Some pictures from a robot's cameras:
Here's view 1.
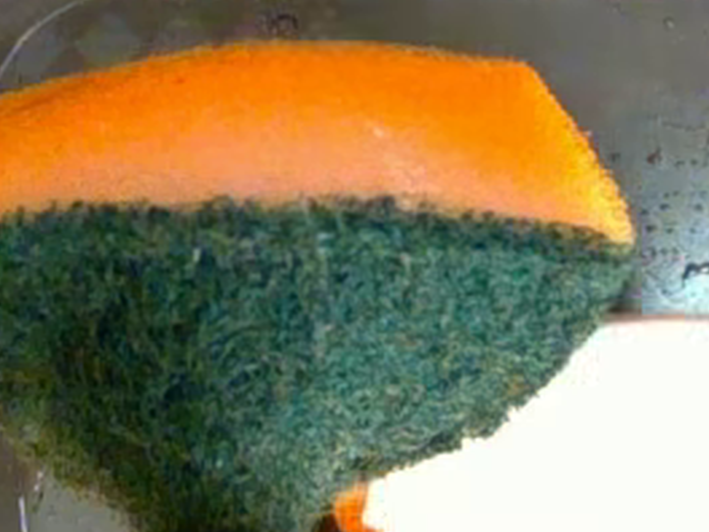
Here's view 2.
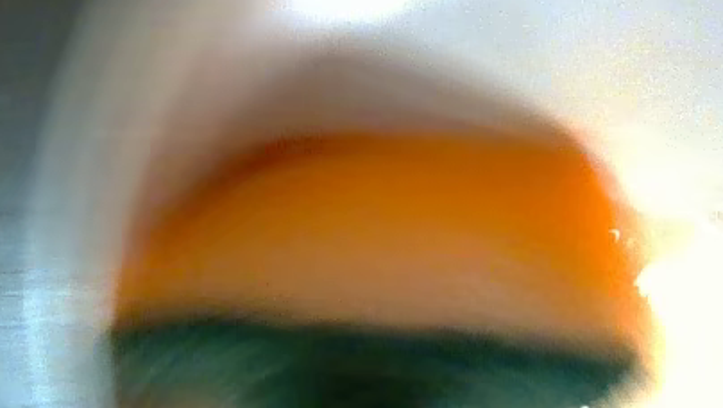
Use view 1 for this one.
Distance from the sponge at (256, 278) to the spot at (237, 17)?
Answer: 6.2 in
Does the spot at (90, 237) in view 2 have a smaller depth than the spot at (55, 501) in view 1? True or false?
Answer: true
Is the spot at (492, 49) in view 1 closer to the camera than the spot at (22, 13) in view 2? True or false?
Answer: false
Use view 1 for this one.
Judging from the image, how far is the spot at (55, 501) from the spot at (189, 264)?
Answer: 8.1 in
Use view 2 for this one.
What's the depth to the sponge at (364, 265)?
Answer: 3.0 in
